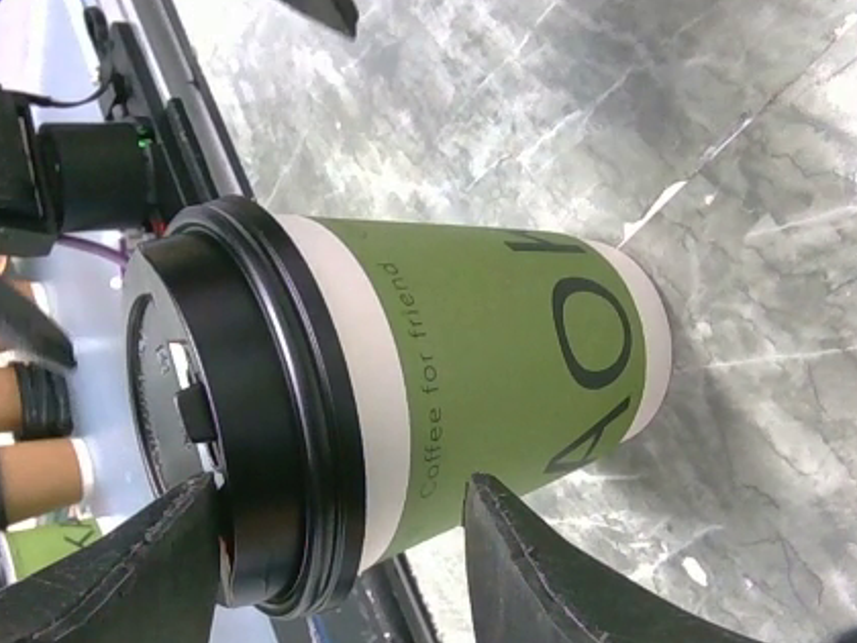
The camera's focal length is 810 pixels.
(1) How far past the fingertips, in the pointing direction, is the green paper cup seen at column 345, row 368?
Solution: It's 1.1 centimeters.
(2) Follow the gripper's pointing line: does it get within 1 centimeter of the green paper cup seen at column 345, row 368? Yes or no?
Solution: no
